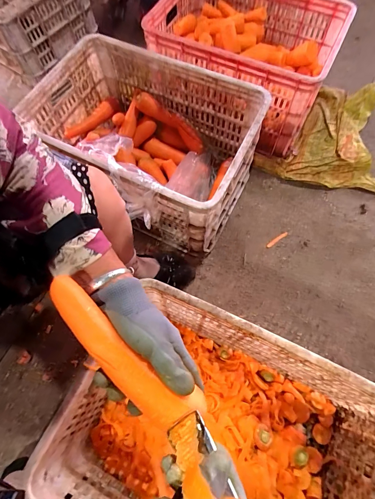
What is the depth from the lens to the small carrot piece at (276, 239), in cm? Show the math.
Edge pixels: (266, 247), (287, 232)
Physical size across the line of sight ~ 7.6 cm
Size in the image = sqrt((287 - 266)**2 + (247 - 232)**2) = 26 px
Focal length ~ 290 px
Distance from the camera = focal length * physical size / size in the image = 290 * 7.6 / 26 = 84.8 cm
